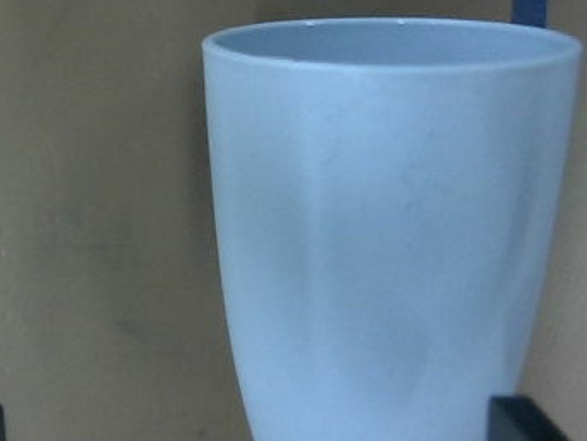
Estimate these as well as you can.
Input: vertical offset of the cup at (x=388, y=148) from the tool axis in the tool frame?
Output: up by 5.7 cm
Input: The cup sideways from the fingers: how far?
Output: right by 2.5 cm
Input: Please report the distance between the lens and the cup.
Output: about 13.9 cm
